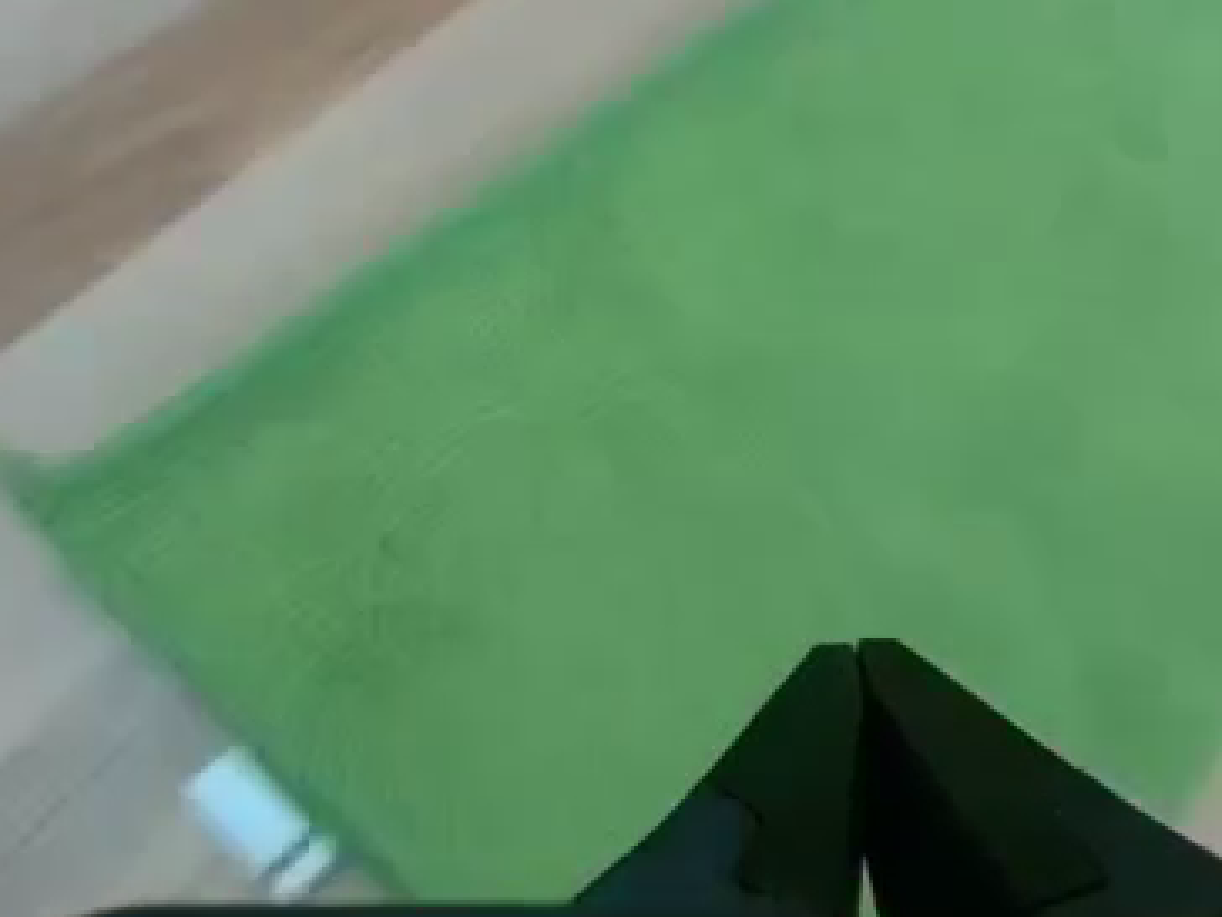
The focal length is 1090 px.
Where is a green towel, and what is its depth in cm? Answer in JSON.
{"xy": [945, 344], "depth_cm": 20.1}
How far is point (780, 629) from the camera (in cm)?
17.6
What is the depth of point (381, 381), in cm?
17.0
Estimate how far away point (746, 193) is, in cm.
19.9
